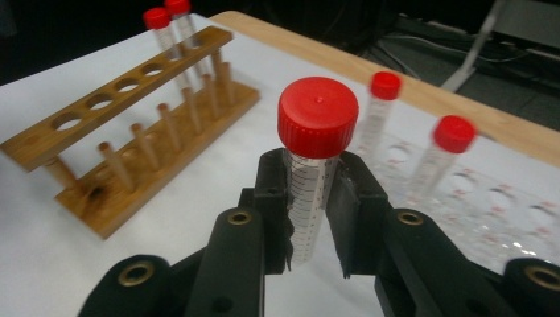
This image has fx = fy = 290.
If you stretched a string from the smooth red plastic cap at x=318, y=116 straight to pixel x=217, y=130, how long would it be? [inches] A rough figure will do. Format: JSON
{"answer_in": 11}
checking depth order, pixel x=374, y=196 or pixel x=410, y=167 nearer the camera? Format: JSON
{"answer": "pixel x=374, y=196"}
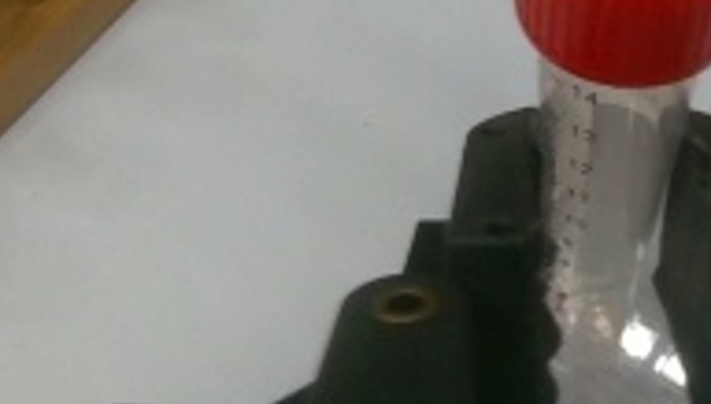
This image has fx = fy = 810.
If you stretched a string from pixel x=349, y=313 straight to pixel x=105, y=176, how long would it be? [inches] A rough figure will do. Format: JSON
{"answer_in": 6}
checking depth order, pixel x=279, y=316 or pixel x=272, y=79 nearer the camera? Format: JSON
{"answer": "pixel x=279, y=316"}
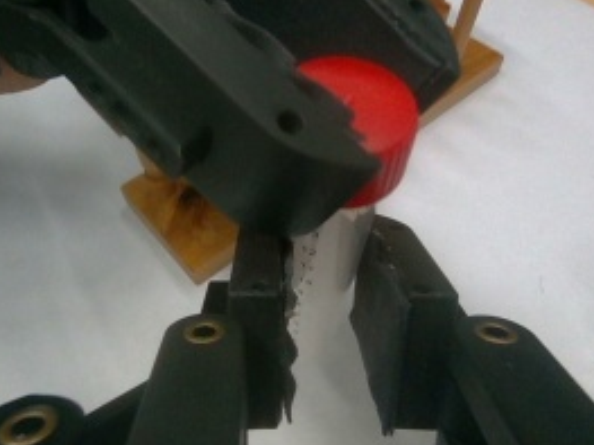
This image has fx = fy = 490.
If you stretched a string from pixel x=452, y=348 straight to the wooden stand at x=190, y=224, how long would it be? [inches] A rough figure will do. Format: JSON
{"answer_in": 7}
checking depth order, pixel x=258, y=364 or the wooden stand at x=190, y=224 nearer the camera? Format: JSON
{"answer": "pixel x=258, y=364"}
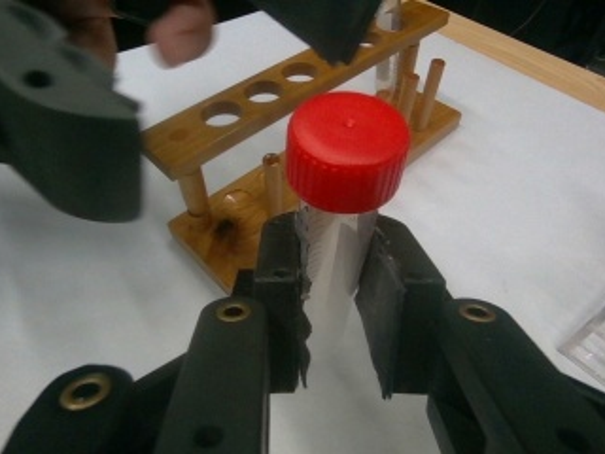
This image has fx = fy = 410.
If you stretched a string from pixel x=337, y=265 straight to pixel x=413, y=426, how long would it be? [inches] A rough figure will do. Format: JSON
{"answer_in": 6}
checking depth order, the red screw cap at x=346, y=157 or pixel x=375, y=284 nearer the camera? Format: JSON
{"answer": "red screw cap at x=346, y=157"}
